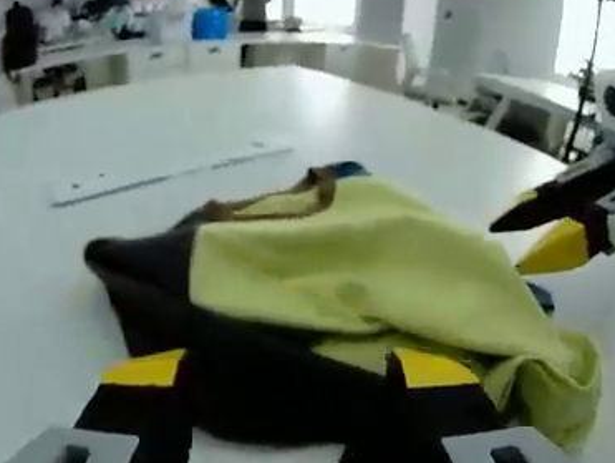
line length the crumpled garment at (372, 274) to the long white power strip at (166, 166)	279 mm
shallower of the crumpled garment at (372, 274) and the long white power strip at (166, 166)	the crumpled garment
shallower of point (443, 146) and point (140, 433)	point (140, 433)
